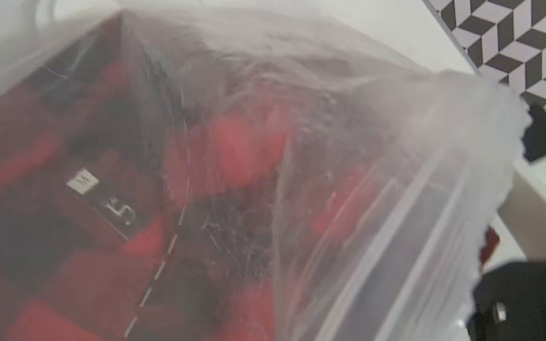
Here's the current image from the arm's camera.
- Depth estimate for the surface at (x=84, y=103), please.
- 0.240 m
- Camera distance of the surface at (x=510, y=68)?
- 0.533 m
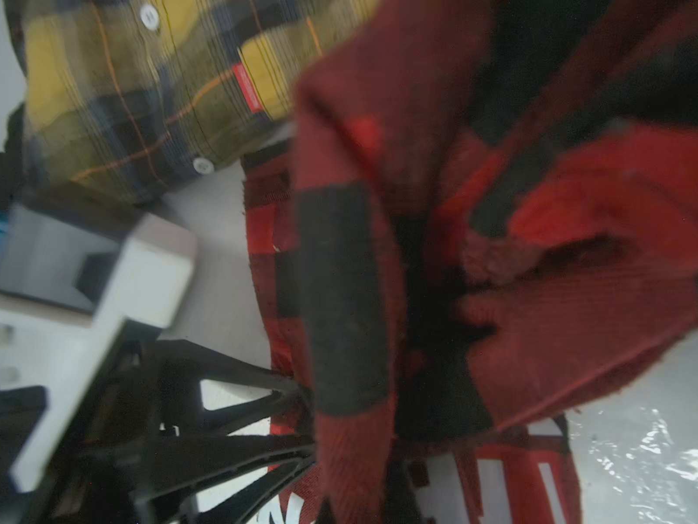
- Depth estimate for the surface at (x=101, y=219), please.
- 0.080 m
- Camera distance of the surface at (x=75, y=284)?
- 0.081 m
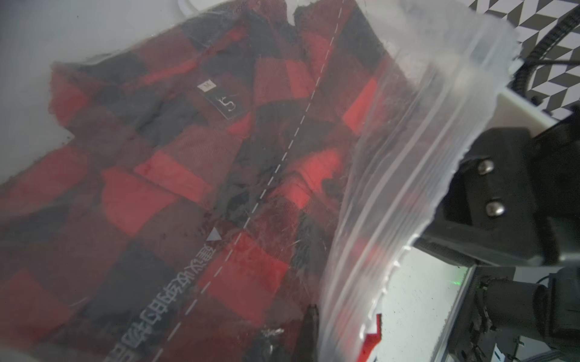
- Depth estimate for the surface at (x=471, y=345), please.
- 0.266 m
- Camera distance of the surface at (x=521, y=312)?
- 0.249 m
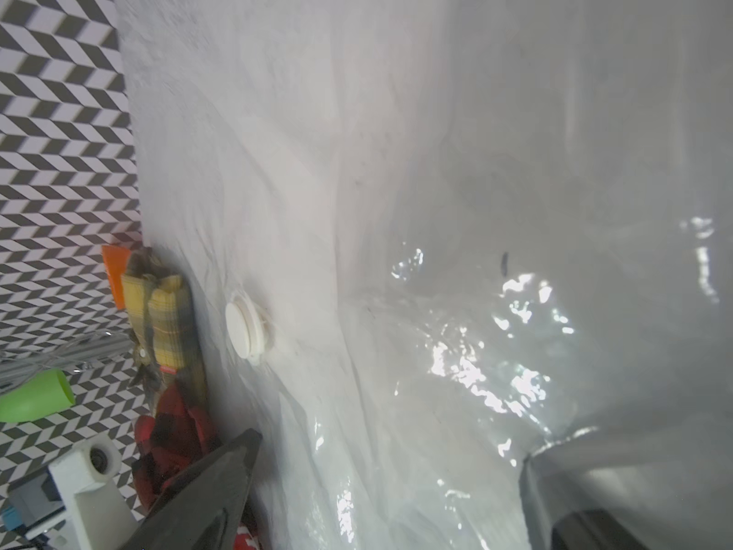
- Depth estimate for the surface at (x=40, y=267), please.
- 0.469 m
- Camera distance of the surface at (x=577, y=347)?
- 0.081 m
